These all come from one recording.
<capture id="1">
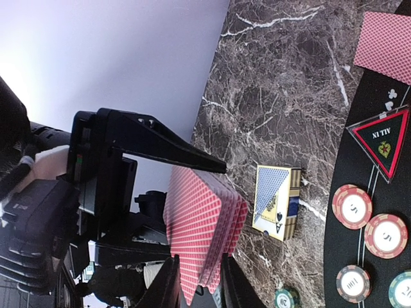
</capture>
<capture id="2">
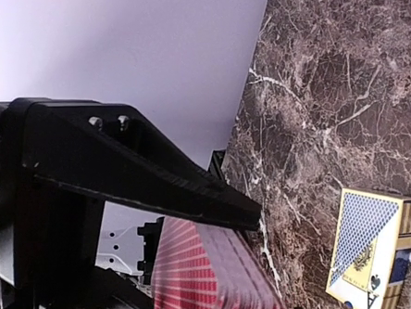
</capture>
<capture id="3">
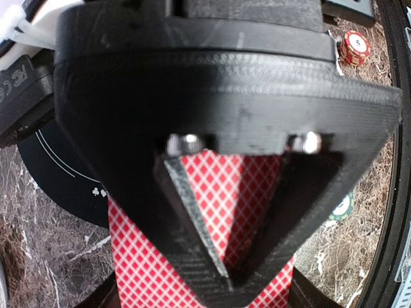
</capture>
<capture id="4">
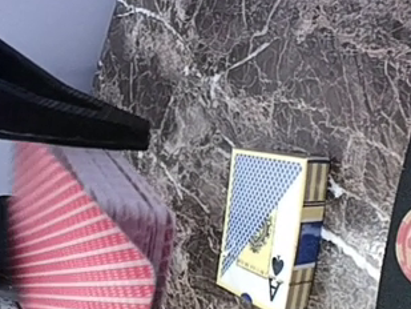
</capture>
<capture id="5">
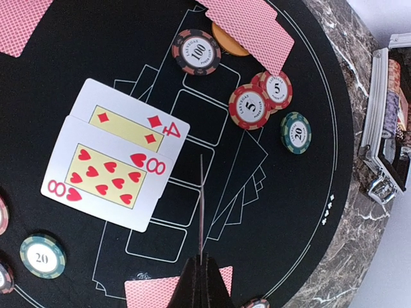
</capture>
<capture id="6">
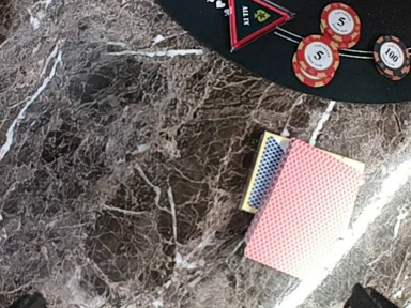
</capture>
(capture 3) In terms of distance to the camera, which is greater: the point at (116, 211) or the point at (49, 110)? Ranking the point at (116, 211) and the point at (49, 110) by depth, the farther comes out as the point at (49, 110).
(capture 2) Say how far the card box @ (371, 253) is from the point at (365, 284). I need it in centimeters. The direct distance between the card box @ (371, 253) and the point at (365, 284) works out to 2.4 centimeters.
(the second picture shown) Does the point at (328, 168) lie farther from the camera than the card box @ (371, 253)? yes
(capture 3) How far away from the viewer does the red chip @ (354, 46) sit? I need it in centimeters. The camera is separated from the red chip @ (354, 46) by 20.2 centimeters.
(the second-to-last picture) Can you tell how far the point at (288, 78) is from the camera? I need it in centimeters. The depth of the point at (288, 78) is 20.4 centimeters.
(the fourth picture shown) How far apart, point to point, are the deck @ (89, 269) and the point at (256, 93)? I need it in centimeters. From the deck @ (89, 269) to the point at (256, 93) it is 22.7 centimeters.
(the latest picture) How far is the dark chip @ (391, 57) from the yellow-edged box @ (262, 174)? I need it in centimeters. In the real scene, the dark chip @ (391, 57) and the yellow-edged box @ (262, 174) are separated by 16.6 centimeters, point to point.
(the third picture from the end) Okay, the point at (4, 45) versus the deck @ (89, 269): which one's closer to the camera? Depth-wise, of the point at (4, 45) and the deck @ (89, 269), the nearer is the deck @ (89, 269).
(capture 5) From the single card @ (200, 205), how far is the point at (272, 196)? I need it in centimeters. The real-world distance between the single card @ (200, 205) and the point at (272, 196) is approximately 7.7 centimeters.
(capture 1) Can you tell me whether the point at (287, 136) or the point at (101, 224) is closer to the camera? Checking the point at (287, 136) against the point at (101, 224), the one with less depth is the point at (101, 224).
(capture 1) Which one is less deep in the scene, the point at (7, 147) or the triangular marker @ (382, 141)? Depth-wise, of the point at (7, 147) and the triangular marker @ (382, 141), the nearer is the point at (7, 147).
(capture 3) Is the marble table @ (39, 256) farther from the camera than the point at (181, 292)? yes
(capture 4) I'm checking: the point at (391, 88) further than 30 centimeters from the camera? no
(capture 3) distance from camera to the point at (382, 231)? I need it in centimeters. The camera is separated from the point at (382, 231) by 19.9 centimeters.
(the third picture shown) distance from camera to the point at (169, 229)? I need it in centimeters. Relative to the camera, the point at (169, 229) sits at a depth of 4.4 centimeters.
